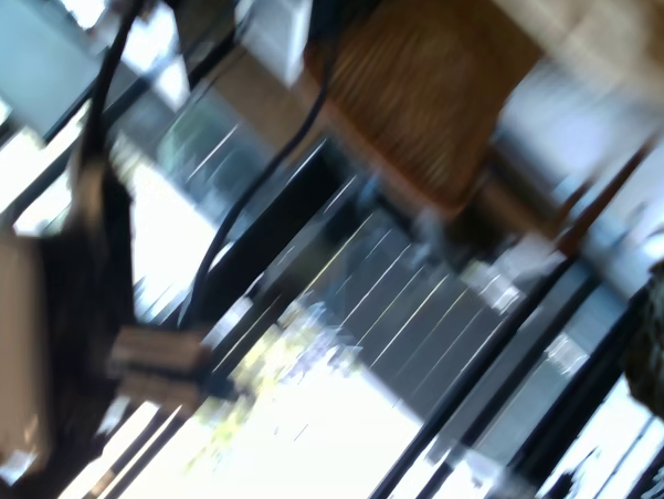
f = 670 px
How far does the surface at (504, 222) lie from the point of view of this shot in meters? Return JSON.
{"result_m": 2.03}
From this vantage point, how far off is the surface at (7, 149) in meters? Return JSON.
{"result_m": 2.09}
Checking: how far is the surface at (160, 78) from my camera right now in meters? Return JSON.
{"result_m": 2.17}
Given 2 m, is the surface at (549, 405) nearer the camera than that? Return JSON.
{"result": false}
